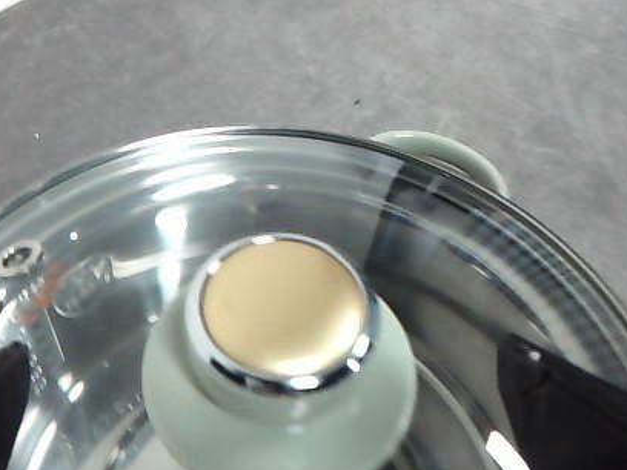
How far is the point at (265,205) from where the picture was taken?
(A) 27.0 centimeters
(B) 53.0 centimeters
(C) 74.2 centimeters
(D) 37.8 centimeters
A

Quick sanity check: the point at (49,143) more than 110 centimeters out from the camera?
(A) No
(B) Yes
A

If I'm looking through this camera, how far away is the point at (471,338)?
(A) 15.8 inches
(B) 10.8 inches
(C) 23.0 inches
B

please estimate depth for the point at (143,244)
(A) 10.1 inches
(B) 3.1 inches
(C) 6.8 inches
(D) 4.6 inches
A

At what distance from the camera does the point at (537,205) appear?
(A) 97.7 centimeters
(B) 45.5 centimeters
B

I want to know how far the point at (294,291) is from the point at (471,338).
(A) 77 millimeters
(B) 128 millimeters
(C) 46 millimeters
B

